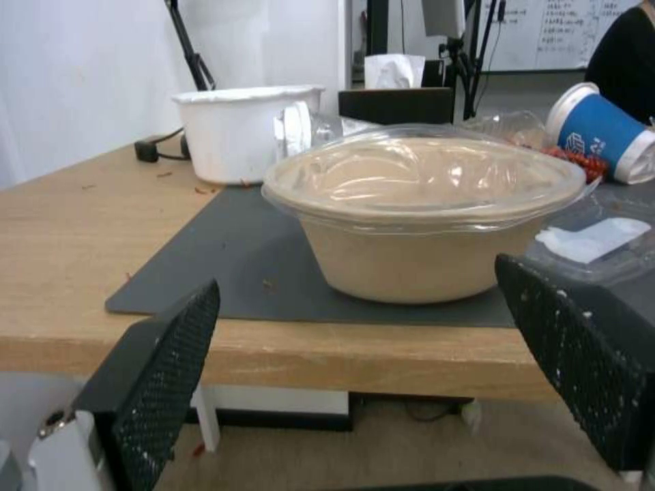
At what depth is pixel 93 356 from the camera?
8.69 inches

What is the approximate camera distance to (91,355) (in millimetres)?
221

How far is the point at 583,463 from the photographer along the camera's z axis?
1.002 metres

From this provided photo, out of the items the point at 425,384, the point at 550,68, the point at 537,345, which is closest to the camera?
the point at 537,345

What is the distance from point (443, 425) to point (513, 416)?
9.85 inches

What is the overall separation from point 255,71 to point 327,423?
84.6 centimetres

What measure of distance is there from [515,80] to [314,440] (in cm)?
245.1

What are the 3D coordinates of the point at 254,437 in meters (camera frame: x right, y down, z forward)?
(-0.240, 0.472, 1.103)

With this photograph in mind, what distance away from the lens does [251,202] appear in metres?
0.408

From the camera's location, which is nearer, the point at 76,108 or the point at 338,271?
the point at 338,271

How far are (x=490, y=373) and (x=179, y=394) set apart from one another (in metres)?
0.168

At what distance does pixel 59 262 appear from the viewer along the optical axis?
30.7 centimetres

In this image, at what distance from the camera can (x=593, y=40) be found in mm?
2221

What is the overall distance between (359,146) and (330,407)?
0.951 metres

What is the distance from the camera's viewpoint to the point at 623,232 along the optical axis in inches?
12.00

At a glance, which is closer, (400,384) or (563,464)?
(400,384)

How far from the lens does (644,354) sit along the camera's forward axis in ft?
0.220

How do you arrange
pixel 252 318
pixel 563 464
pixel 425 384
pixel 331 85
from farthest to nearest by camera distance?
1. pixel 563 464
2. pixel 331 85
3. pixel 252 318
4. pixel 425 384

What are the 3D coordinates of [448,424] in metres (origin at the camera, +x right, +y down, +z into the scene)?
(0.414, 0.447, 1.119)

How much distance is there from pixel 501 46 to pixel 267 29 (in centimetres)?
215.0

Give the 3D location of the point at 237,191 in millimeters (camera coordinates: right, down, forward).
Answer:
(-120, -58, 444)

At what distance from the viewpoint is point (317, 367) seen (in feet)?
0.657

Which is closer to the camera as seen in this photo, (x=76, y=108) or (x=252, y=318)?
(x=252, y=318)
